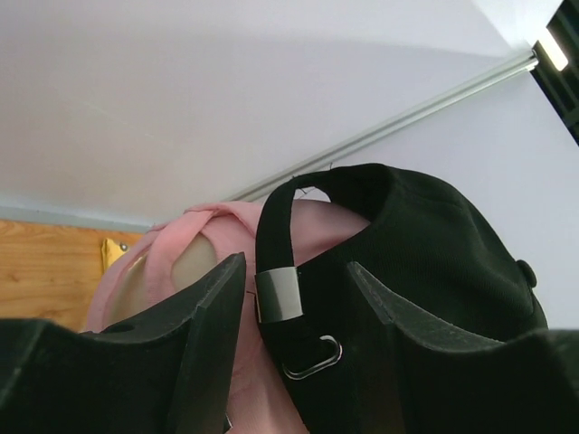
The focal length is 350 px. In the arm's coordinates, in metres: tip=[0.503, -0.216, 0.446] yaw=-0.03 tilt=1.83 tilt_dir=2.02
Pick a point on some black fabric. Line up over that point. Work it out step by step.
Black fabric: pixel (427, 244)
Going straight down, the gripper lands at: (263, 278)
Error right in the image ≈ 0.034 m
Error up in the image ≈ 0.028 m
Image right, in the arm's axes = (cos(yaw), sin(yaw)) = (cos(-0.03), sin(-0.03)) = (1.000, -0.030)
Image up, in the arm's axes = (-sin(yaw), cos(yaw)) = (0.030, 1.000)
Move = error right × image right + error up × image up = 0.034 × (1.000, -0.030) + 0.028 × (0.030, 1.000) = (0.035, 0.027) m
Target = tip + move = (0.503, -0.216) + (0.035, 0.027) = (0.538, -0.189) m
Length of the move = √(0.035² + 0.027²) = 0.044 m
Lined up before moving (within 0.02 m)? 0.044 ≥ 0.02, so no
